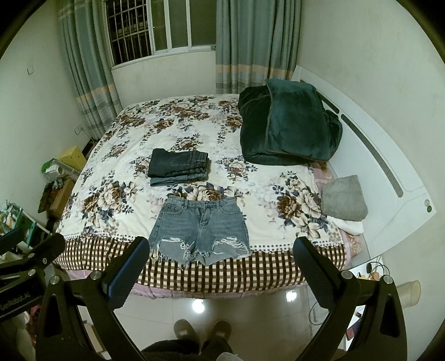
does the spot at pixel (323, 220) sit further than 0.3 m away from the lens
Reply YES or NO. YES.
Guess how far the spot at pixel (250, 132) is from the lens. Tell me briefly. I'd estimate 1.016 m.
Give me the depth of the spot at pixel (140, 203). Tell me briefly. 0.836 m, roughly.
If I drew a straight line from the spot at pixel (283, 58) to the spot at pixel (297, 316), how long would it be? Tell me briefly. They're about 2.376 m apart.
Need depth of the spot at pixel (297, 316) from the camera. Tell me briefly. It's roughly 0.835 m from the lens.
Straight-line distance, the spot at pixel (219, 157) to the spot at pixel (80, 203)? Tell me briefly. It's about 0.989 m.
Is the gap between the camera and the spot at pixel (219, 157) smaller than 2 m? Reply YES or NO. YES.
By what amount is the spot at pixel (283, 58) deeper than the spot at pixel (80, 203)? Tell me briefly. By about 0.552 m.
